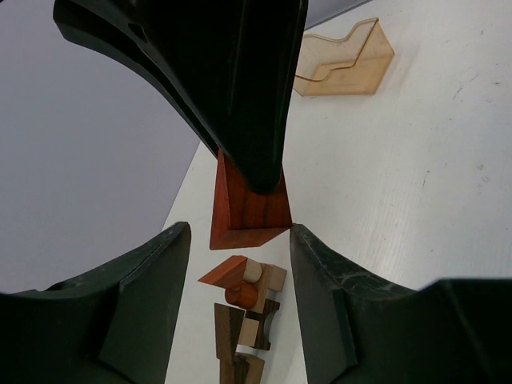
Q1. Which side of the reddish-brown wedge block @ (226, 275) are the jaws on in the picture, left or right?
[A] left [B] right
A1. B

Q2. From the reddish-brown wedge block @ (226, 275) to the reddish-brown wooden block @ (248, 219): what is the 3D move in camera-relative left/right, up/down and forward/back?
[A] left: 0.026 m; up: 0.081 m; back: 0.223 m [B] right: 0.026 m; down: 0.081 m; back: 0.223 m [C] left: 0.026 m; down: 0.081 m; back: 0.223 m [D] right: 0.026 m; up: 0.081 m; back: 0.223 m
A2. D

